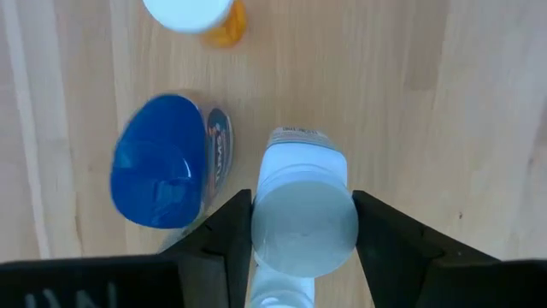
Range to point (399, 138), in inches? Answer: 9.9 in
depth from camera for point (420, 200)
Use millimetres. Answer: 263 mm
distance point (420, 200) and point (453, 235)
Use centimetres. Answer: 5.1 cm
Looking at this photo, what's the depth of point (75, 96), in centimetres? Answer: 25.1 cm
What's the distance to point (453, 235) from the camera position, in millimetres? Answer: 269 mm
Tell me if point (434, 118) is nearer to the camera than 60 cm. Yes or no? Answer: yes
